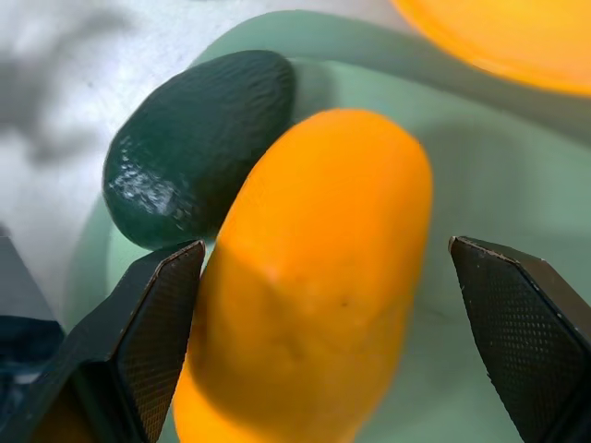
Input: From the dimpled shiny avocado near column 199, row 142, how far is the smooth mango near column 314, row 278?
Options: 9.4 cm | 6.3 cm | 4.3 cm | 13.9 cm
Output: 6.3 cm
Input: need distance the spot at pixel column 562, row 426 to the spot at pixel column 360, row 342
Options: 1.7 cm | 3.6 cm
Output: 3.6 cm
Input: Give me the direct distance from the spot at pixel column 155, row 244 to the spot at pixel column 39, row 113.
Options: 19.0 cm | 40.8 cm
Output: 19.0 cm
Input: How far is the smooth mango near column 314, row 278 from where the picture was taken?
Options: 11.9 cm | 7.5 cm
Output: 7.5 cm
